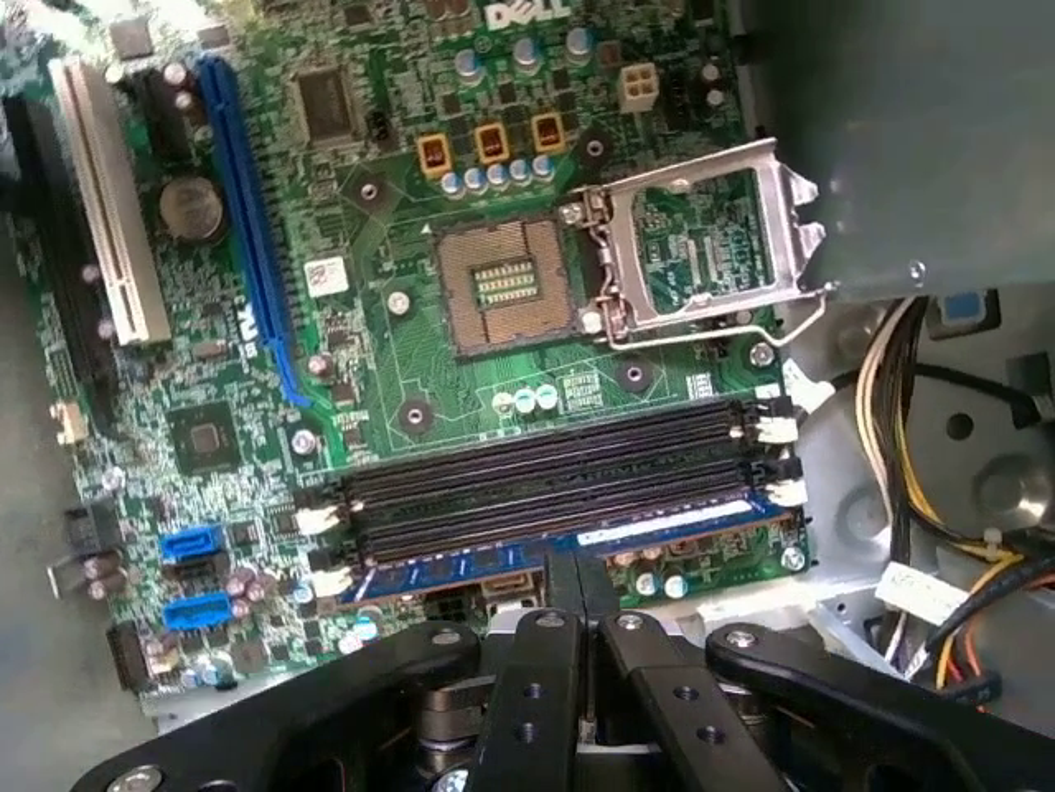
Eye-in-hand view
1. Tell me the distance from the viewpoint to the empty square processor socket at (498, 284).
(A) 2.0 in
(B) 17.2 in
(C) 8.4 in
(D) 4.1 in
C
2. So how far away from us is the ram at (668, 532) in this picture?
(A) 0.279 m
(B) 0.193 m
B
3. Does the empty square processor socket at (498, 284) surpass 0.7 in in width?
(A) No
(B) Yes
B
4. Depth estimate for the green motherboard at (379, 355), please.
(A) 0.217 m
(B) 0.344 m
A
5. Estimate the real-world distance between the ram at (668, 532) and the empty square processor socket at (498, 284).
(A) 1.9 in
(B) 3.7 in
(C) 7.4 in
B
